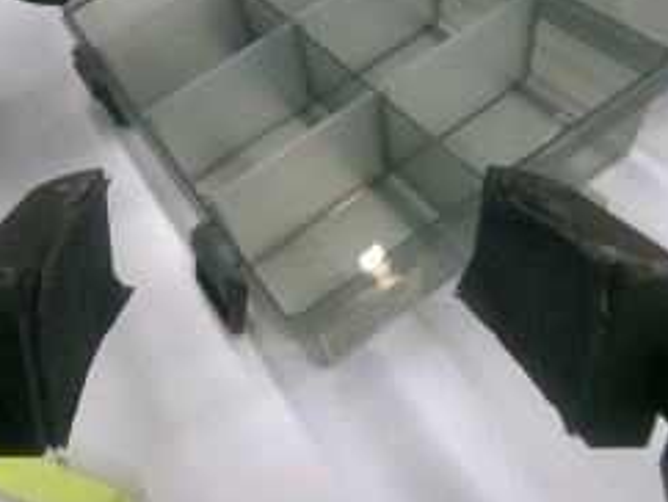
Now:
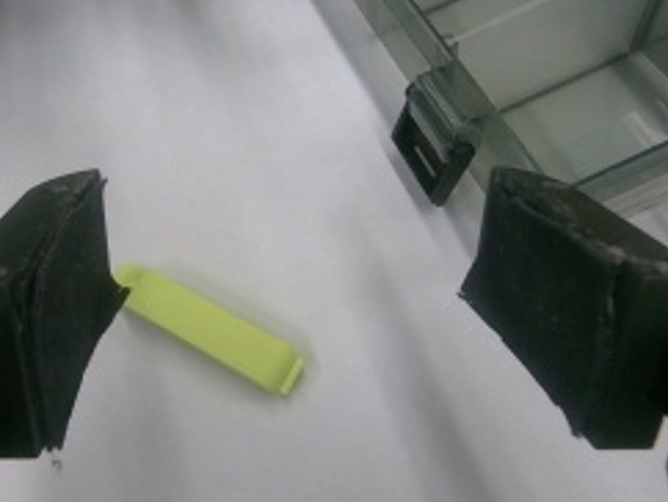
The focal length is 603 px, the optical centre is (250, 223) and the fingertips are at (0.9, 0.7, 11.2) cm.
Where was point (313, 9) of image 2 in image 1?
[132, 168]
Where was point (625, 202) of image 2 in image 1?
[374, 312]
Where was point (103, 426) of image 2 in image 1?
out of view
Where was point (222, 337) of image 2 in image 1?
[54, 493]
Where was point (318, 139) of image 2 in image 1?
[140, 287]
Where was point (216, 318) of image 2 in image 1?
[49, 475]
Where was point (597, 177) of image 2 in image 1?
[320, 305]
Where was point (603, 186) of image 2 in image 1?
[323, 314]
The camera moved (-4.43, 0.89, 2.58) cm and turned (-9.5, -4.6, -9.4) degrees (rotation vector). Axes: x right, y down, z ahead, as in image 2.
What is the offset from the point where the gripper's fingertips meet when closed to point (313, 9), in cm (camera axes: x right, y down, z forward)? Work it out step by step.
In image 1: (132, 168)
Lens distortion: small
With the camera's turn undone = (132, 168) rotated by (9.5, 4.6, 9.4) degrees = (198, 51)
Shift in x = 198 − 313 = -115 px
Pixels from centre = 198 − 250 = -52 px
Depth = (focal length × move right − pixels from centre × move ahead) / shift = (603 × (-4.43) − (-52) × 2.58) / (-115) = (-2671.29 − (-134.16)) / (-115) = -2537.13 / (-115) = 22.1 cm
Right of the camera = (x − centre x) × depth / focal length = (313 − 250) × 22.1 / 603 = 2.3 cm
Down from the camera = (y − centre y) × depth / focal length = (9 − 223) × 22.1 / 603 = -7.8 cm
From the fingertips = (right, down, depth) − fingertips = (2.3, -7.8, 22.1) − (0.9, 0.7, 11.2) = (1.4, -8.5, 10.9) cm
Is that point where the fingertips would close? no
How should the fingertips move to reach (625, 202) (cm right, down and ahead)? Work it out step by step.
In image 1: (374, 312)
Lens distortion: small
With the camera's turn undone = (374, 312) rotated by (9.5, 4.6, 9.4) degrees = (415, 236)
Shift in x = 415 − 625 = -210 px
Pixels from centre = 415 − 250 = 165 px
Depth = (focal length × move right − pixels from centre × move ahead) / shift = (603 × (-4.43) − 165 × 2.58) / (-210) = (-2671.29 − 425.7) / (-210) = -3096.99 / (-210) = 14.7 cm
Right of the camera = (x − centre x) × depth / focal length = (625 − 250) × 14.7 / 603 = 9.1 cm
Down from the camera = (y − centre y) × depth / focal length = (202 − 223) × 14.7 / 603 = -0.5 cm
From the fingertips = (right, down, depth) − fingertips = (9.1, -0.5, 14.7) − (0.9, 0.7, 11.2) = (8.2, -1.2, 3.5) cm
Is that point where the fingertips would close? no
